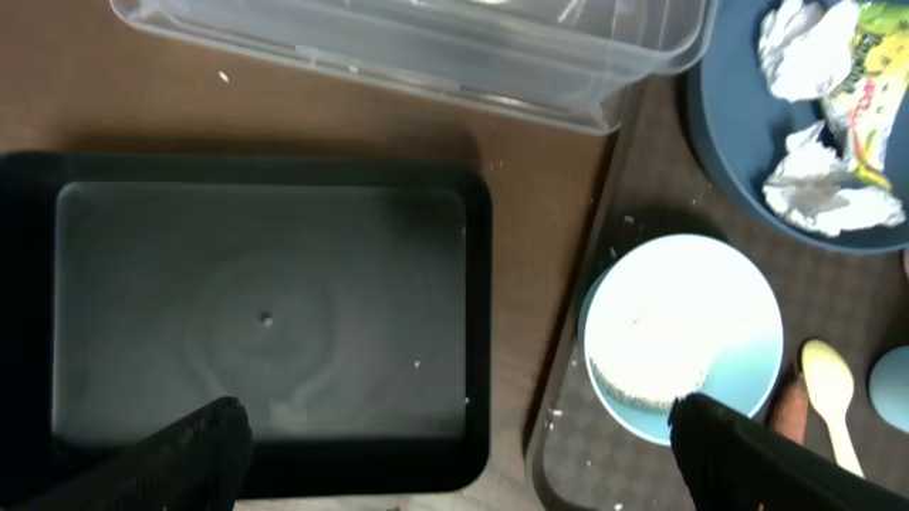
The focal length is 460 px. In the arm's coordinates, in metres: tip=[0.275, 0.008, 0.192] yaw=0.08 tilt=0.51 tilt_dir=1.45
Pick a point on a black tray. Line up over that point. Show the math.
Black tray: at (270, 281)
Spot straight below the gripper: (421, 324)
Offset right in the picture ~ -0.093 m
Offset up in the picture ~ 0.027 m
Picture right, in the arm's axes = (cos(yaw), sin(yaw)) = (cos(0.08), sin(0.08)) = (0.997, 0.080)
Picture up, in the arm's axes = (-sin(yaw), cos(yaw)) = (-0.080, 0.997)
Move = offset right * picture right + offset up * picture up = -0.093 * (0.997, 0.080) + 0.027 * (-0.080, 0.997) = (-0.095, 0.019) m
Target = tip + move = (0.275, 0.008) + (-0.095, 0.019) = (0.180, 0.027) m
Distance to move = sqrt((-0.095)**2 + 0.019**2) = 0.097 m
Lined up already (within 0.02 m)? 0.097 >= 0.02, so no
